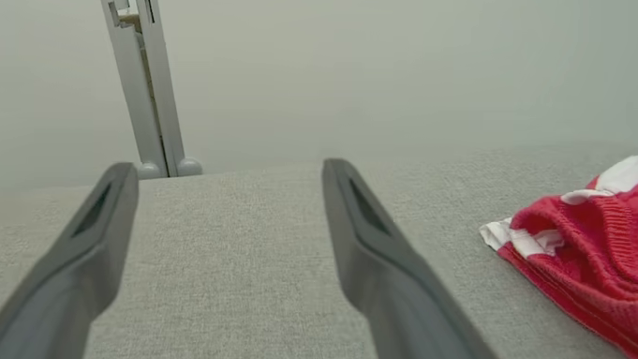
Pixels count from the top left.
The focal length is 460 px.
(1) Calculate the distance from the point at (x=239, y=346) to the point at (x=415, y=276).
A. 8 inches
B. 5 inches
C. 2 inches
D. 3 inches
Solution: A.
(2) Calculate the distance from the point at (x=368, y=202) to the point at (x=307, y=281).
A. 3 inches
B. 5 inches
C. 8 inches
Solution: C.
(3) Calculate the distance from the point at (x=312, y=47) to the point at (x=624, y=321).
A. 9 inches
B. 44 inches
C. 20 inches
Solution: C.
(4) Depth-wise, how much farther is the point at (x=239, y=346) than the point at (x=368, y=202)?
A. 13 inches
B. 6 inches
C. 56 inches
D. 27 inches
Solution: B.
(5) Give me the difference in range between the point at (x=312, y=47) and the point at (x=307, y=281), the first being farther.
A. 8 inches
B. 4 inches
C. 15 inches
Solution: C.
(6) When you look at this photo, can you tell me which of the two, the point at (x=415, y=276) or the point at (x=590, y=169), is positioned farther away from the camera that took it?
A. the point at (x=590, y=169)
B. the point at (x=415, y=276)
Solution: A.
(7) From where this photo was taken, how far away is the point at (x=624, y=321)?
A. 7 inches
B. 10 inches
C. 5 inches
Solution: B.
